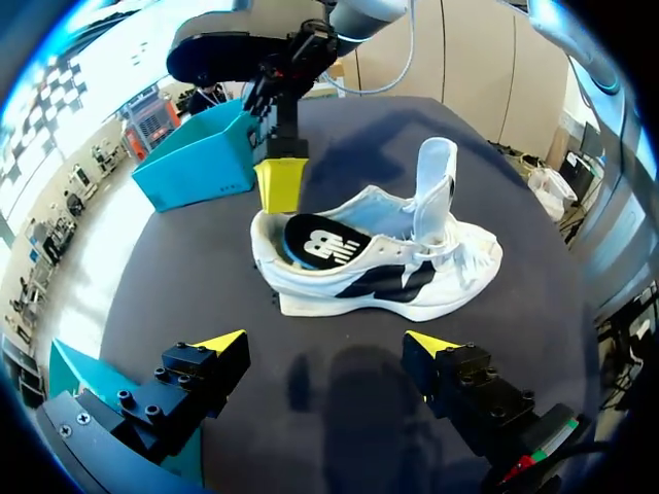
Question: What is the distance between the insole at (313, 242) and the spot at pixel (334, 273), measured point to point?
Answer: 1.5 inches.

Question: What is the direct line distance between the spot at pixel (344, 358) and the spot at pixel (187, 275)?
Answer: 11.0 inches.

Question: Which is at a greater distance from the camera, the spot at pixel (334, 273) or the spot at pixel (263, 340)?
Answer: The spot at pixel (263, 340).

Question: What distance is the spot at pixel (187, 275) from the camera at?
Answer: 12.2 inches.

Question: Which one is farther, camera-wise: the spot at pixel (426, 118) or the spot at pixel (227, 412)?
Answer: The spot at pixel (426, 118).

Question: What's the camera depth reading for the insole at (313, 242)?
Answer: 7.9 inches.

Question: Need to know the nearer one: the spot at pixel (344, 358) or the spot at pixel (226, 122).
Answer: The spot at pixel (344, 358).

